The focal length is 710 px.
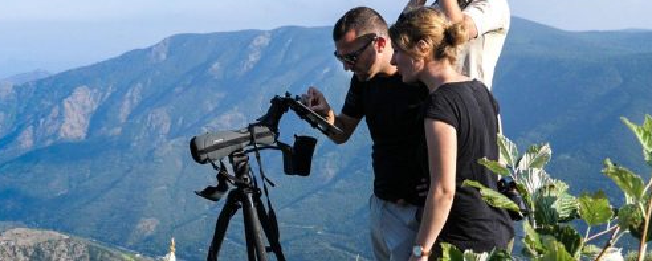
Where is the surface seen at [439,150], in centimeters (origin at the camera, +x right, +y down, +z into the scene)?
(41, 7, 261)

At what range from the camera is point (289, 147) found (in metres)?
3.49

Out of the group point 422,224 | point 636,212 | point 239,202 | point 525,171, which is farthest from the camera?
point 239,202

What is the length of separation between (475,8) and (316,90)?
2.81 ft

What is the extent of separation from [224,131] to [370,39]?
2.69 ft

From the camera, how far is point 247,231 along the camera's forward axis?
3.15m

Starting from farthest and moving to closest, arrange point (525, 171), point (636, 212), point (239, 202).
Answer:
point (239, 202) > point (525, 171) > point (636, 212)

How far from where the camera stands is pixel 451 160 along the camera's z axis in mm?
2604

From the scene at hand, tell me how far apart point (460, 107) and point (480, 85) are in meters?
0.24

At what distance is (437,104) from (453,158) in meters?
0.21

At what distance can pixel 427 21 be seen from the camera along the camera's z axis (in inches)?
109

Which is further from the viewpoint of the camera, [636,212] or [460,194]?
[460,194]

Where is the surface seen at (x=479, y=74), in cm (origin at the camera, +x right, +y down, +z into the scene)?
(77, -28, 366)

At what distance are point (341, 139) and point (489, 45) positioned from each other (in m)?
0.88

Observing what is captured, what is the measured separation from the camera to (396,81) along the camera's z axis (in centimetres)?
340

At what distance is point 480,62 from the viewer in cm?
365

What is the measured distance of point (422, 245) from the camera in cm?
269

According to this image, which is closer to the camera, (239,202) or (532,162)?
(532,162)

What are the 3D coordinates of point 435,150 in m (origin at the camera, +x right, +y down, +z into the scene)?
(0.40, 0.07, 2.62)

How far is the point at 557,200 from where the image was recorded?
1.30 meters

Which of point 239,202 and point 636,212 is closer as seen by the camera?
point 636,212

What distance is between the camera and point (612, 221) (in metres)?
1.35

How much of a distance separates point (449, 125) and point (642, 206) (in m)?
1.60
